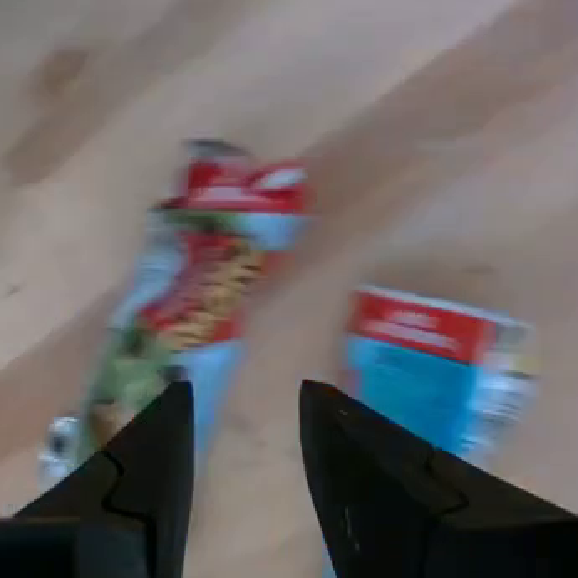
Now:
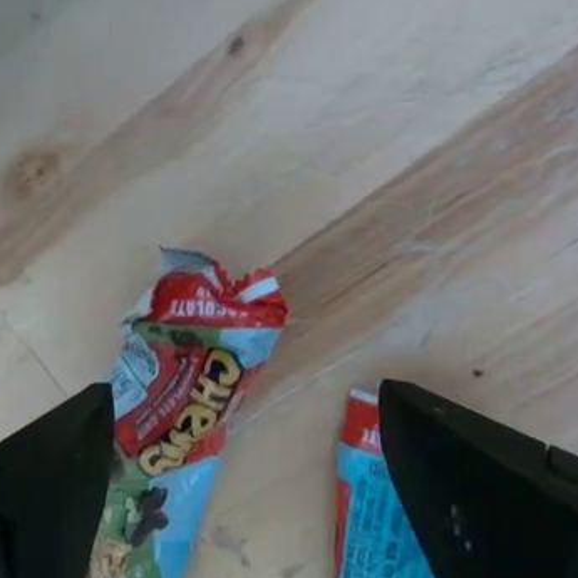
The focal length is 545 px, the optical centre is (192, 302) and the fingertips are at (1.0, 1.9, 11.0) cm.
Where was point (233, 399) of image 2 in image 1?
[255, 281]
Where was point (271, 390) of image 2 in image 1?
[292, 272]
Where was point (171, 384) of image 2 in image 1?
[197, 269]
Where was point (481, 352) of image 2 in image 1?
[488, 251]
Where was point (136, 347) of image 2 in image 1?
[164, 236]
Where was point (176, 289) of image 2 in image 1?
[203, 178]
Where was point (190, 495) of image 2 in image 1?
[212, 374]
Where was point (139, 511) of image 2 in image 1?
[165, 385]
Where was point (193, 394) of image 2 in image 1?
[218, 277]
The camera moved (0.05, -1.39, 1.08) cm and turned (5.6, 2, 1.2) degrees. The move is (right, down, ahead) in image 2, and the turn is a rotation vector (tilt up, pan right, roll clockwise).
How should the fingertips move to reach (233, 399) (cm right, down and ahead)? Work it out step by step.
Match in image 1: (255, 281)
Lens distortion: small
With the camera's turn undone = (255, 281) rotated by (-5.6, -2, -1.2) degrees = (236, 333)
Parallax in y = 333 - 399 = -66 px
Pixels from centre = 333 - 302 = 31 px
Depth = (focal length × move down - pixels from centre × move ahead) / parallax = (545 × (-1.39) - 31 × 1.08) / (-66) = (-757.55 - 33.48) / (-66) = -791.03 / (-66) = 12.0 cm
Right of the camera = (x - centre x) × depth / focal length = (233 - 192) × 12.0 / 545 = 0.9 cm
Down from the camera = (y - centre y) × depth / focal length = (399 - 302) × 12.0 / 545 = 2.1 cm
Offset = (right, down, depth) - fingertips = (0.9, 2.1, 12.0) - (1.0, 1.9, 11.0) = (-0.1, 0.2, 1.0) cm
If I closed now, would that point be between the fingertips? maybe
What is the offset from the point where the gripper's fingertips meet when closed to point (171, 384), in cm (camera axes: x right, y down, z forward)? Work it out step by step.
Match in image 1: (197, 269)
Lens distortion: small
With the camera's turn undone = (197, 269) rotated by (-5.6, -2, -1.2) degrees = (178, 322)
Parallax in y = 322 - 384 = -62 px
Pixels from centre = 322 - 302 = 20 px
Depth = (focal length × move down - pixels from centre × move ahead) / parallax = (545 × (-1.39) - 20 × 1.08) / (-62) = (-757.55 - 21.6) / (-62) = -779.15 / (-62) = 12.6 cm
Right of the camera = (x - centre x) × depth / focal length = (171 - 192) × 12.6 / 545 = -0.5 cm
Down from the camera = (y - centre y) × depth / focal length = (384 - 302) × 12.6 / 545 = 1.9 cm
Offset = (right, down, depth) - fingertips = (-0.5, 1.9, 12.6) - (1.0, 1.9, 11.0) = (-1.5, 0.0, 1.6) cm
If I closed now, would that point be between the fingertips? no
